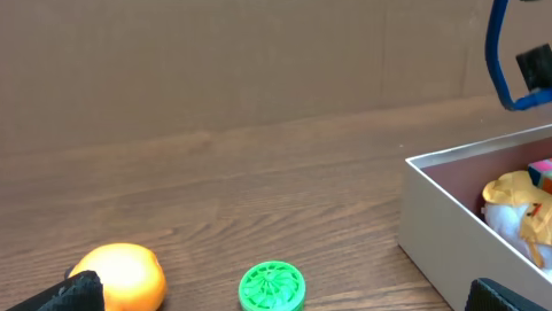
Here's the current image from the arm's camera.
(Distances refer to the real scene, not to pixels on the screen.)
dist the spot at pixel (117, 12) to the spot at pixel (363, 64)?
About 36.1 centimeters.
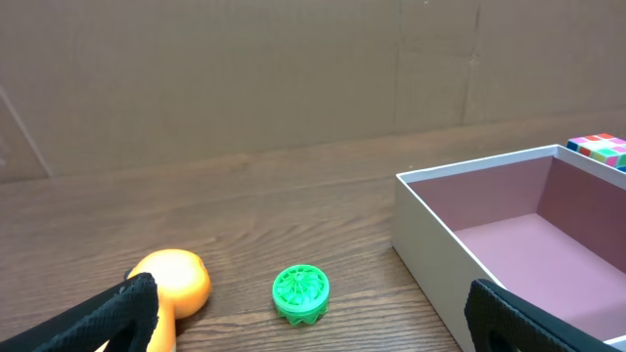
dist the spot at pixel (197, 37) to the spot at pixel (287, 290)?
About 41.4 centimeters.
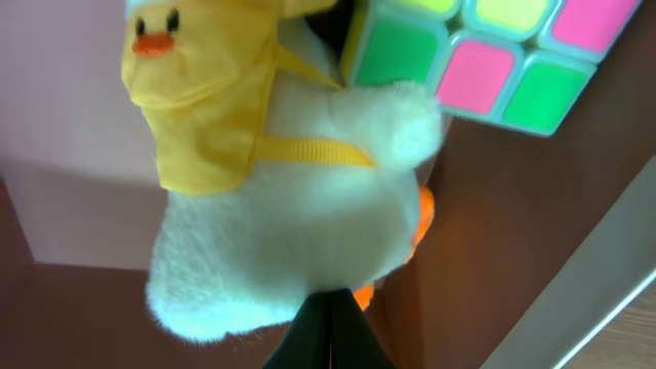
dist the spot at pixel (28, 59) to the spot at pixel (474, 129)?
About 16.2 centimeters.
